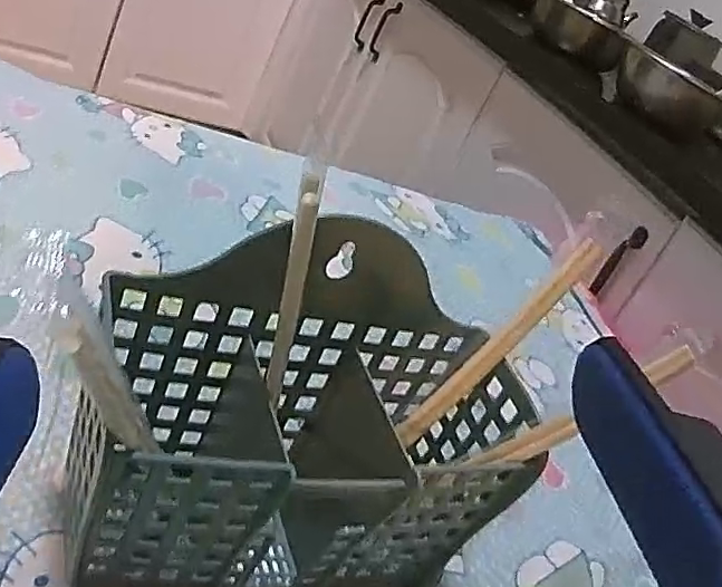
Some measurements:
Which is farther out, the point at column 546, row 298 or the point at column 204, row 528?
point at column 546, row 298
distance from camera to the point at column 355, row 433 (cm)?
28.5
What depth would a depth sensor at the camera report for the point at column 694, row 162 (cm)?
67.3
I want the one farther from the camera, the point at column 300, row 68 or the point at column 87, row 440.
point at column 300, row 68
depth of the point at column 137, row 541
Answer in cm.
23.1
